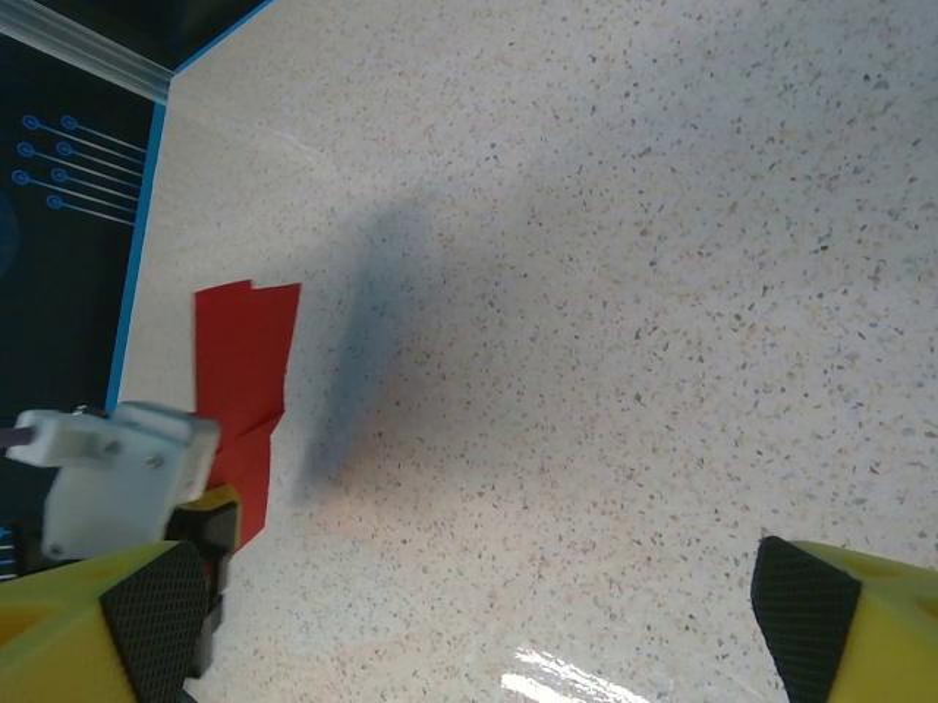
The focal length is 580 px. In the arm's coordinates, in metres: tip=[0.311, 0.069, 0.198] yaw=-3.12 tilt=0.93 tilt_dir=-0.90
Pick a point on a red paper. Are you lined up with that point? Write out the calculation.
Red paper: pixel (242, 321)
Going straight down, the gripper lands at: (770, 519)
Offset right in the image: about -0.263 m
Offset up in the image: about 0.116 m
Image right, in the arm's axes = (cos(yaw), sin(yaw)) = (cos(-3.12), sin(-3.12)) = (-1.000, -0.022)
Image up, in the arm's axes = (-sin(yaw), cos(yaw)) = (0.022, -1.000)
Move = offset right * image right + offset up * image up = -0.263 * (-1.000, -0.022) + 0.116 * (0.022, -1.000) = (0.266, -0.110) m
Goal = tip + move = (0.311, 0.069) + (0.266, -0.110) = (0.577, -0.041) m
Length of the move = sqrt(0.266^2 + (-0.110)^2) = 0.288 m
Lined up (within 0.02 m)? 0.288 >= 0.02, so no
